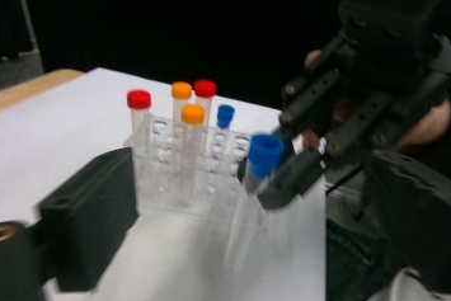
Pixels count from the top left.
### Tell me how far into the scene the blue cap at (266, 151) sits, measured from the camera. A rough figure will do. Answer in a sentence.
The camera depth at the blue cap at (266, 151) is 5 in.

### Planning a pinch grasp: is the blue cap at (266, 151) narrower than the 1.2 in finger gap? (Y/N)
Y.

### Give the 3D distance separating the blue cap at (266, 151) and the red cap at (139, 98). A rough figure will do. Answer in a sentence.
The 3D distance between the blue cap at (266, 151) and the red cap at (139, 98) comes to 6 in.

